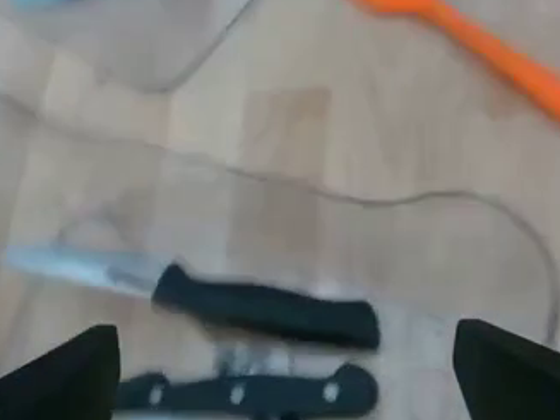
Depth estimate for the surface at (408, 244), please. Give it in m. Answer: Roughly 0.265m.
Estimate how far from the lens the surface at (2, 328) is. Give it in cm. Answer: Roughly 29.0cm.
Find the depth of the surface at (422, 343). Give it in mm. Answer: Roughly 244mm.
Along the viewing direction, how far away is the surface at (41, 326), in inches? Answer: Roughly 11.2in.
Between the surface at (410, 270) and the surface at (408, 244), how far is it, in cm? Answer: Roughly 1.3cm.
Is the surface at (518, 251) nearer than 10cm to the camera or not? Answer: No.
